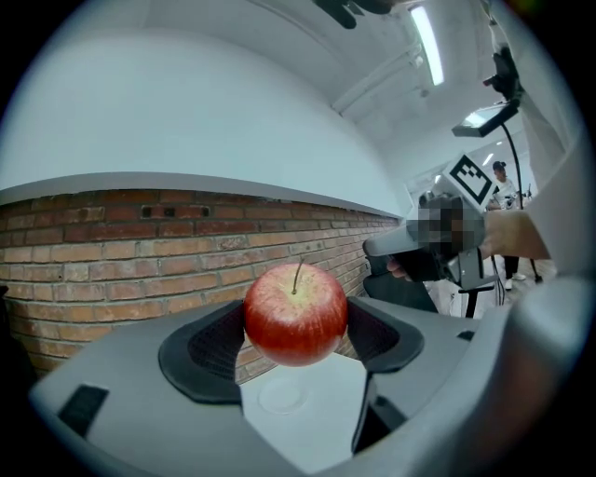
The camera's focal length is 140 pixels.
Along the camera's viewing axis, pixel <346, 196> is 80.5 cm out.
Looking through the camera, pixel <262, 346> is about 6.6 cm away.
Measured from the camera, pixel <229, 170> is 36.4 cm away.
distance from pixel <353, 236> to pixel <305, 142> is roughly 71.2 cm
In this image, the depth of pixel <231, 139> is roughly 38.4 cm.
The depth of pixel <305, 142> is 67.2 cm.
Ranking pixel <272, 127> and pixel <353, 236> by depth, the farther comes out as pixel <353, 236>.
